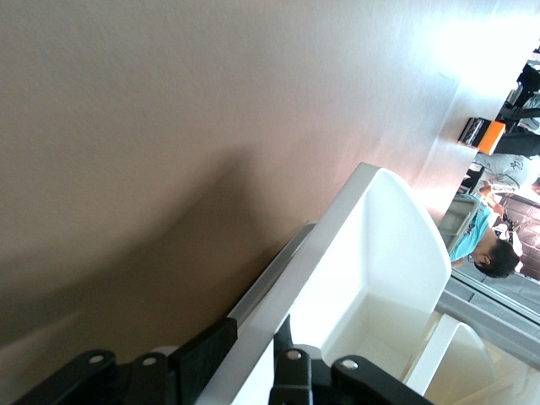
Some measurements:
Along the camera's viewing axis, how much farther is point x=385, y=329 than point x=62, y=211? Measure in cm. Number only. -> 16.6
Along the camera's viewing axis, how much farther is point x=326, y=231 than point x=37, y=208? Measure in cm. Number only. -> 3.5
Along the camera's viewing axis, how much farther is point x=435, y=266 than the wall at x=194, y=110? Measure in cm. Number only. -> 8.5
Along the camera's viewing axis, how much farther is point x=267, y=134 than point x=157, y=229? Measure in cm. Number only. -> 3.8
